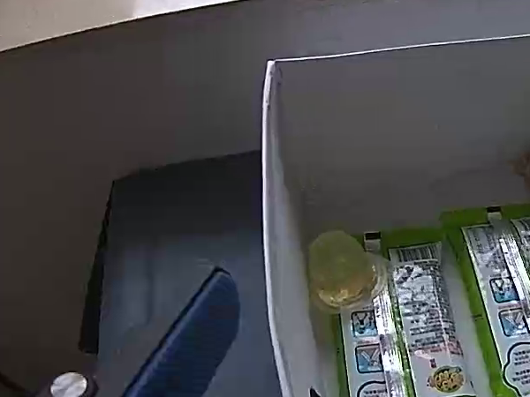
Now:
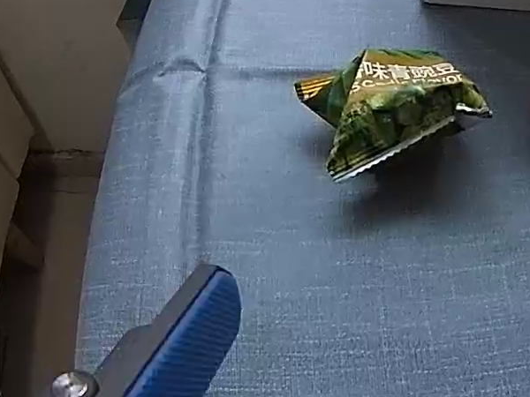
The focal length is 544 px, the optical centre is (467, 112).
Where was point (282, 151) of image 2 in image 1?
out of view
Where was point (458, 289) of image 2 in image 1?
out of view
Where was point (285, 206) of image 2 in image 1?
out of view
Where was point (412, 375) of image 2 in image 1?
out of view
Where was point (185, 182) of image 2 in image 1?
out of view
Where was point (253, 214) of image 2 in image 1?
out of view
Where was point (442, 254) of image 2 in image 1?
out of view
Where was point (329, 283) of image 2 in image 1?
out of view
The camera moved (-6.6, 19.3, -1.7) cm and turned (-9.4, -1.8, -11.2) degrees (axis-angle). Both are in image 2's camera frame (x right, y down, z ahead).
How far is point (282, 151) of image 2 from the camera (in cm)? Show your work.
In image 1: out of view, so can't triangulate
Depth ~ 20.3 cm
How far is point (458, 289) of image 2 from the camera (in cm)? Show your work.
In image 1: out of view, so can't triangulate
Depth ~ 18.4 cm
